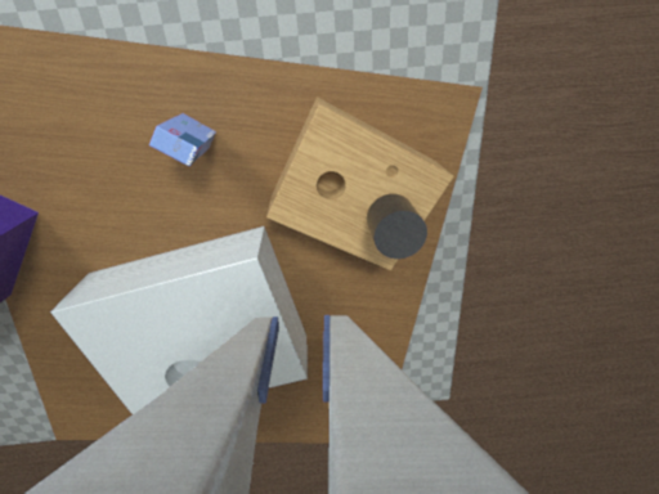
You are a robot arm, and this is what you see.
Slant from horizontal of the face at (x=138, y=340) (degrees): 0
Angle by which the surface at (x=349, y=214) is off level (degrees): 0
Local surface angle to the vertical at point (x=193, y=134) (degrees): 0
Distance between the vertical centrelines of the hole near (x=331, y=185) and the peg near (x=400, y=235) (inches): 2
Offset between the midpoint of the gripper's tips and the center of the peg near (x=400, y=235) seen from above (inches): 3
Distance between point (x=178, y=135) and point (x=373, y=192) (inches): 5
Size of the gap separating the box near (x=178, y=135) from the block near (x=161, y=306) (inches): 3
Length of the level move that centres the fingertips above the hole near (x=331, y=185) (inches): 1
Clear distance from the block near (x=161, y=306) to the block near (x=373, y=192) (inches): 1
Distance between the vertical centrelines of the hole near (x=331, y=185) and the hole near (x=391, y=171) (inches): 2
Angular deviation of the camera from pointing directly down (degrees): 28
